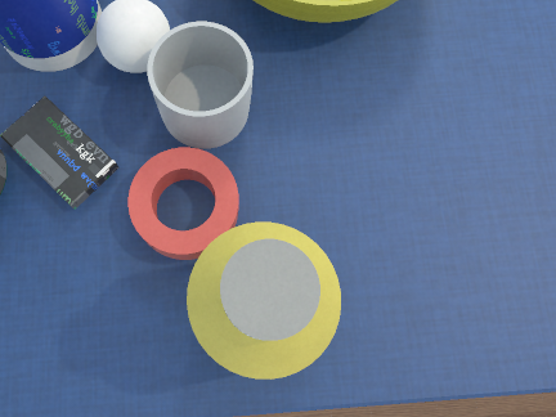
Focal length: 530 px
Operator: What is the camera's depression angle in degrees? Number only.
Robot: 75
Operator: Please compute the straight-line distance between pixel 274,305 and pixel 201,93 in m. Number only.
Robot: 0.163
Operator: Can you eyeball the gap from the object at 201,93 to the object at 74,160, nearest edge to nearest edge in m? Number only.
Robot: 0.033
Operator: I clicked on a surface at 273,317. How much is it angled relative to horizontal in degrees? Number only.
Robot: 0
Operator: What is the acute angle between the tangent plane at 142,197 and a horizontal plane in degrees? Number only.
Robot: 0
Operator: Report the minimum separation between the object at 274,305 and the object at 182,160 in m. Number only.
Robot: 0.008
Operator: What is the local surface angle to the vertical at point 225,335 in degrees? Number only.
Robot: 34
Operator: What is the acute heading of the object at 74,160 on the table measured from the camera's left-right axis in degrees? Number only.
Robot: 42
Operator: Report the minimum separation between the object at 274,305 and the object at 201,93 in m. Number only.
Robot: 0.061
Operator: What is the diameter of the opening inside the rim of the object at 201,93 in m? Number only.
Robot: 0.046
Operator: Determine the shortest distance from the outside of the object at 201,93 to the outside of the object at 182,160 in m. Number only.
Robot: 0.006
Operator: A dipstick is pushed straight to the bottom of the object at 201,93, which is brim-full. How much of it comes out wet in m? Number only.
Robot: 0.037
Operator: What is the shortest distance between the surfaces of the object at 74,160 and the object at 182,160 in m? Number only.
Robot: 0.016
